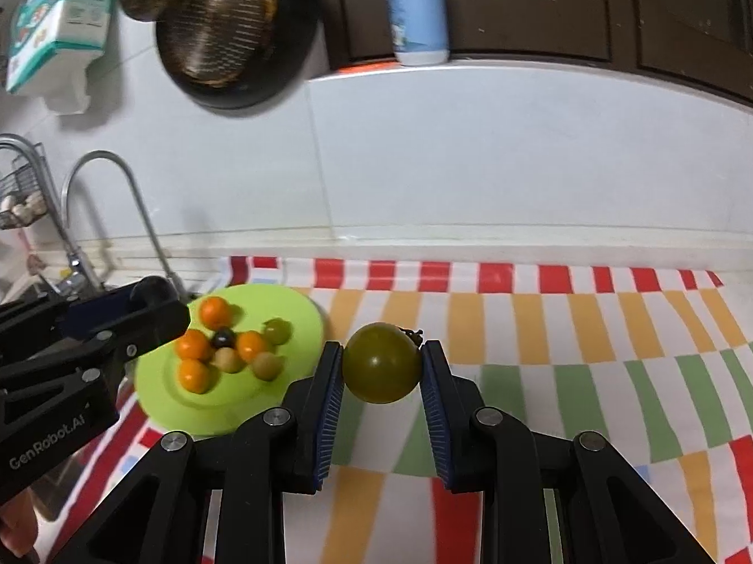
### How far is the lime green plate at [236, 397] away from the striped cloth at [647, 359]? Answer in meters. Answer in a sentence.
The striped cloth at [647, 359] lies at a distance from the lime green plate at [236, 397] of about 0.404 m.

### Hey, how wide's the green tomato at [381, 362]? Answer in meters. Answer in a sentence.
The true width of the green tomato at [381, 362] is 0.028 m.

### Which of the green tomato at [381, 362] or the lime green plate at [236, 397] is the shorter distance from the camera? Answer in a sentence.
In this photo, of the green tomato at [381, 362] and the lime green plate at [236, 397], the one closer to the camera is the green tomato.

